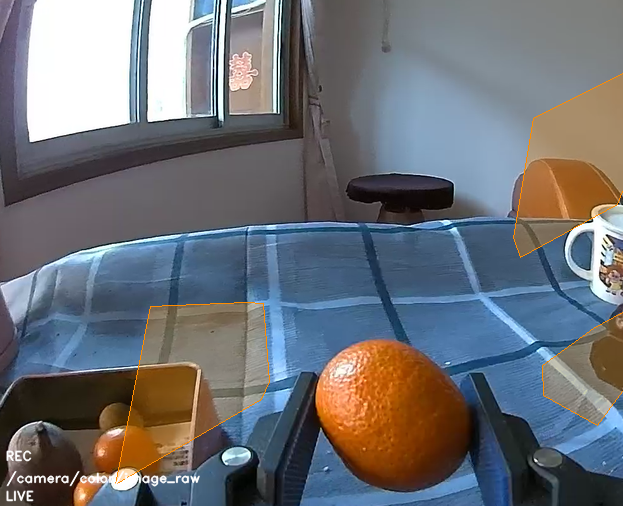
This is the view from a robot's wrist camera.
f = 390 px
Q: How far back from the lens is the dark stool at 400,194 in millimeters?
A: About 2056 millimeters.
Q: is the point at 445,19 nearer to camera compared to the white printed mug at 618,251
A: No.
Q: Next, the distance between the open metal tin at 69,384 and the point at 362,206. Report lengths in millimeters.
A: About 2388 millimeters.
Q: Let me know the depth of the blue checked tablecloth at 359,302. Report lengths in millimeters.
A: About 361 millimeters.
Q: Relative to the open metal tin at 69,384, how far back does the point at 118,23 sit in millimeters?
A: About 957 millimeters.
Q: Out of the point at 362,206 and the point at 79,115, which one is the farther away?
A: The point at 362,206.
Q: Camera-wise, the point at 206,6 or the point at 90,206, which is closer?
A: The point at 90,206.
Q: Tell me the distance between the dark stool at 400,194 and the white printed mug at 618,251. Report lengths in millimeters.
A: About 1778 millimeters.
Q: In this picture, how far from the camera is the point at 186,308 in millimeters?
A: About 361 millimeters.
